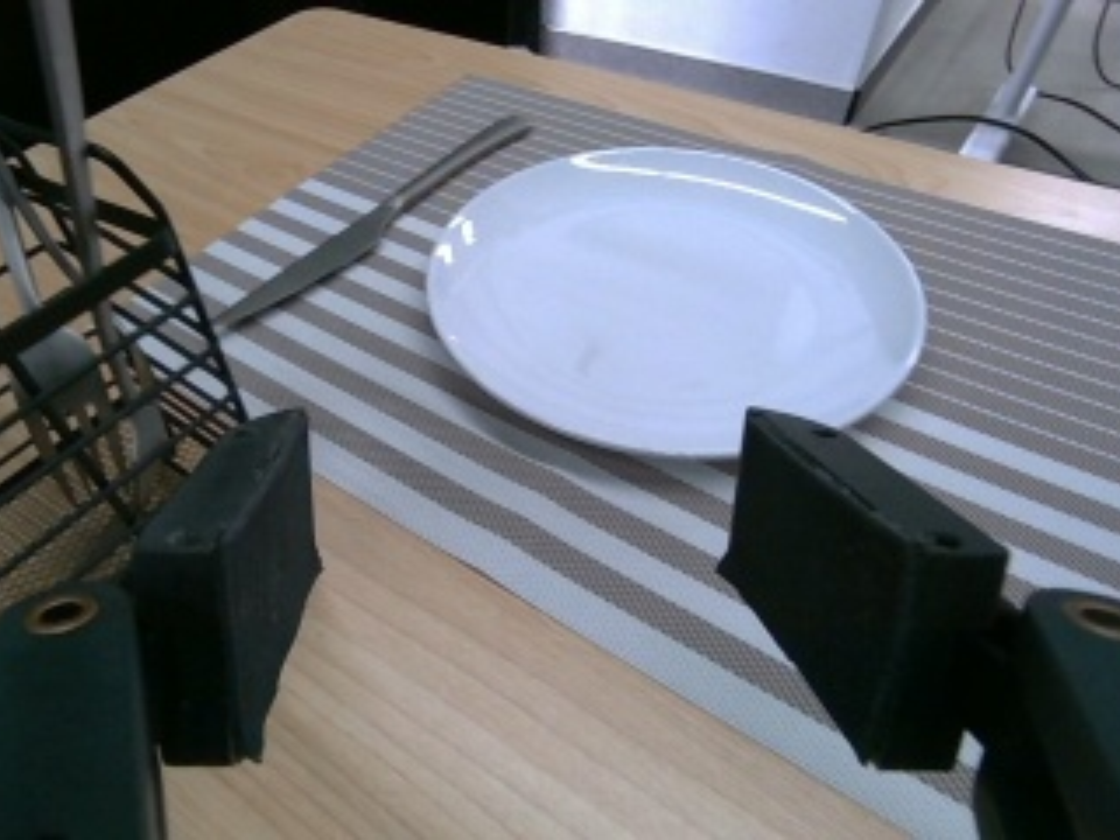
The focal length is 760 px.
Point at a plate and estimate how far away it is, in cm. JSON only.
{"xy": [677, 288], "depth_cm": 33.2}
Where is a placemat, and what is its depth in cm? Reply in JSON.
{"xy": [1048, 435], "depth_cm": 27.1}
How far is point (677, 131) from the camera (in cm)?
43.3
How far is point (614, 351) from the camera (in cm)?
30.9
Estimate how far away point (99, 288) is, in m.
0.162
